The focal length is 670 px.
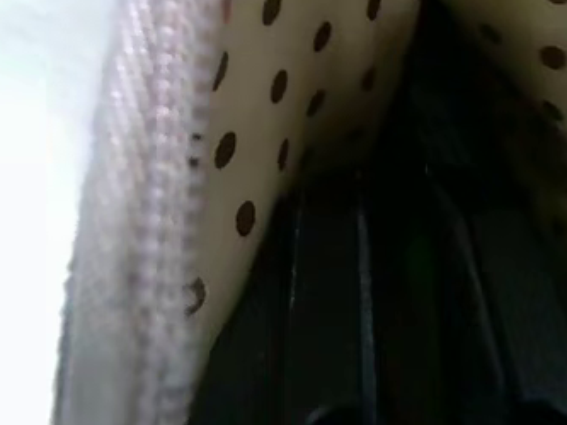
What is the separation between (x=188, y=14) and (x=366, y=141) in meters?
0.03

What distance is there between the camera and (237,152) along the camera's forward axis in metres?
0.06

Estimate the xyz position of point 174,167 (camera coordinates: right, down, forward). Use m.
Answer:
(-0.009, -0.004, 0.057)

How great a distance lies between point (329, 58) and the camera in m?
0.07

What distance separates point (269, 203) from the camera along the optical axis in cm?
6.7

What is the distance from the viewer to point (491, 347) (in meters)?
0.06

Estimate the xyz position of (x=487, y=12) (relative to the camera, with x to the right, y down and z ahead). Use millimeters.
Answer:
(24, -23, 74)

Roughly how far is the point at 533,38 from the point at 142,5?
0.04 metres

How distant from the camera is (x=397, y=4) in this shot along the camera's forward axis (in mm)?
74

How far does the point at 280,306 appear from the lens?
6.3 cm

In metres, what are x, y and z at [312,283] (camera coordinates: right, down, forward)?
(0.003, 0.006, 0.063)

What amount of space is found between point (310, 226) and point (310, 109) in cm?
1.2

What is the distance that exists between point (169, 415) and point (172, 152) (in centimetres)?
2.2

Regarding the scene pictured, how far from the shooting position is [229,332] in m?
0.06

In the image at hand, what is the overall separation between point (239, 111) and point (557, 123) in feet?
0.13

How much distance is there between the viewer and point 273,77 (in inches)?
2.42

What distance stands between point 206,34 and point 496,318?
0.115ft

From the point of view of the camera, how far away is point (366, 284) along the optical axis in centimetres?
6.2
